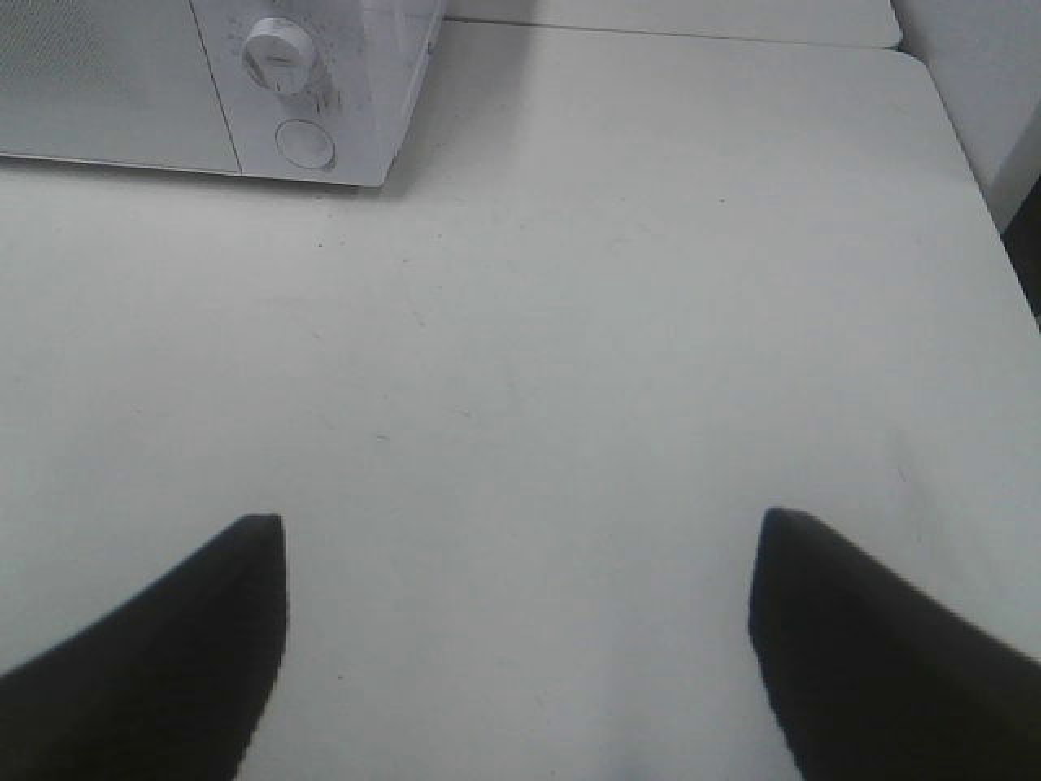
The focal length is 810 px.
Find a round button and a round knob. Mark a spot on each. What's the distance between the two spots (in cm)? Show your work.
Round button: at (304, 145), depth ~ 50.2 cm
Round knob: at (280, 52), depth ~ 43.7 cm
Gap across the image ~ 3.2 cm
Depth gap = 50.2 - 43.7 = 6.5 cm
Total distance = sqrt(gap across the image**2 + depth gap**2) = sqrt(3.2**2 + 6.5**2) = 7.2 cm
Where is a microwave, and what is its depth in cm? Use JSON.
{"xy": [244, 88], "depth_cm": 47.5}
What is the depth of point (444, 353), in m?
0.46
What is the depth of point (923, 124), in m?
0.62
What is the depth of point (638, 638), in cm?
35.8
